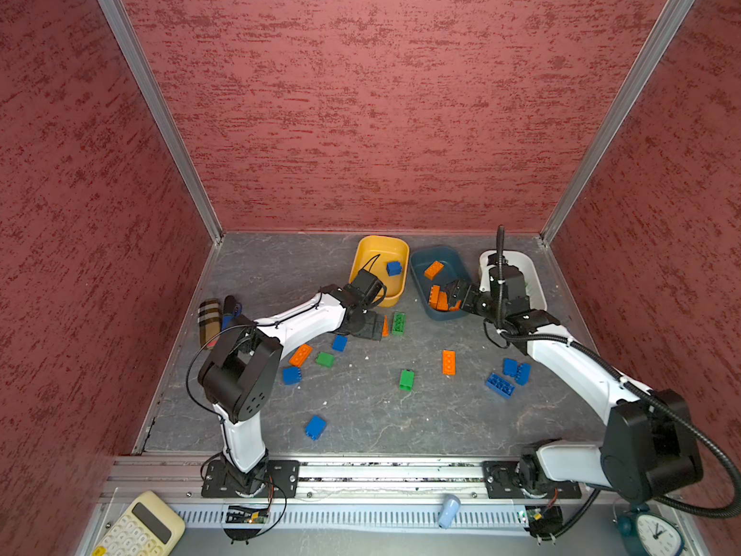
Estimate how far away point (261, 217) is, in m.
1.220
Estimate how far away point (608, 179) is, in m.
0.976
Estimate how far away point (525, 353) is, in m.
0.622
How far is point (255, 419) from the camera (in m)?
0.581
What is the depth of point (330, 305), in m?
0.635
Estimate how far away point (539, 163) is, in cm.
105.1
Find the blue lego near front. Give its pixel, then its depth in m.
(315, 425), 0.833 m
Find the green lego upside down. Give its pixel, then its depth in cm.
(399, 318), 100.3 cm
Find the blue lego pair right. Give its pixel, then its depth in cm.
(521, 372), 89.7 cm
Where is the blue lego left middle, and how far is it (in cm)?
(291, 375), 88.9 cm
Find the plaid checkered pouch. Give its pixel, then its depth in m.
(209, 313), 0.991 m
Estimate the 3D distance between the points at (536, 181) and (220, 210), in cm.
105.4
